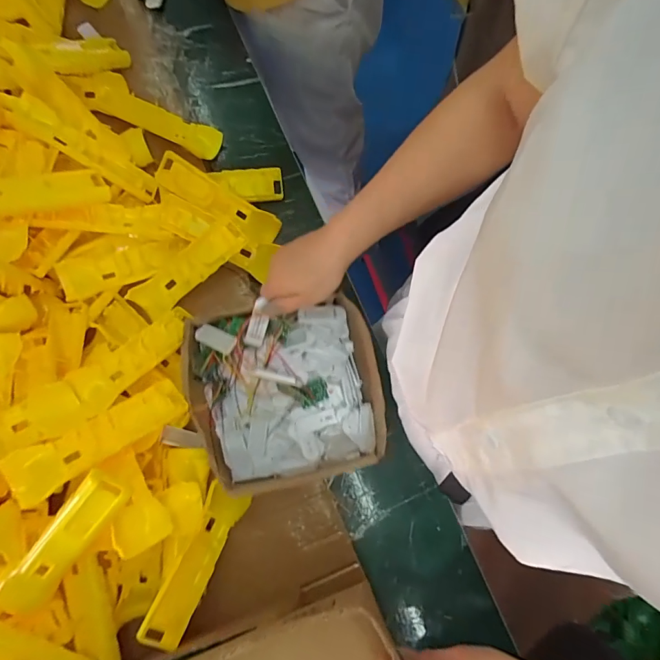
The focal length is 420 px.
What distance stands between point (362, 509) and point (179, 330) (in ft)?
1.019

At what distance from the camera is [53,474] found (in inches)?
15.44

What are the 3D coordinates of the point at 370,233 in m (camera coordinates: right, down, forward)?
(0.038, -0.091, 0.397)

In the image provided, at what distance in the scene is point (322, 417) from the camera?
1.611 feet

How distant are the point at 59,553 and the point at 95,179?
1.345ft

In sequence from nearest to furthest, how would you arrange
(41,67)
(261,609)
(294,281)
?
(294,281) < (261,609) < (41,67)

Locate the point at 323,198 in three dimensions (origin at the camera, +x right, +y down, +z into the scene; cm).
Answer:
(-2.0, -37.8, 121.4)

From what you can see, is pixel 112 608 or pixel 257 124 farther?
pixel 257 124

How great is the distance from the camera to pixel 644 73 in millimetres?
155

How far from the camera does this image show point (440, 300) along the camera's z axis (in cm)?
33.2

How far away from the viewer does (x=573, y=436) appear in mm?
187

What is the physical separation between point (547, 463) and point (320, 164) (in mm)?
982

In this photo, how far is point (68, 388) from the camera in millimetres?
443

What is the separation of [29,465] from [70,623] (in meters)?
0.180

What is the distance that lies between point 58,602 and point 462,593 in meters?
0.433

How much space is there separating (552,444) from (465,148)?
0.803 ft

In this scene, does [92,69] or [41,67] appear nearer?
[41,67]

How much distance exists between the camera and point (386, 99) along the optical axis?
152.8cm

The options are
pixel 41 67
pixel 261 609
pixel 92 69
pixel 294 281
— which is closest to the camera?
pixel 294 281

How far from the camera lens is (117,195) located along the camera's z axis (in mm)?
550

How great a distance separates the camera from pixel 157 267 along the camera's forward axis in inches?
20.81

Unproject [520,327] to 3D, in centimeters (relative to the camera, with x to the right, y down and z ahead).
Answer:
(9.2, -0.1, 20.4)

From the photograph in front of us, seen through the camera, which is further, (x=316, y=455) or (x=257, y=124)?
(x=257, y=124)
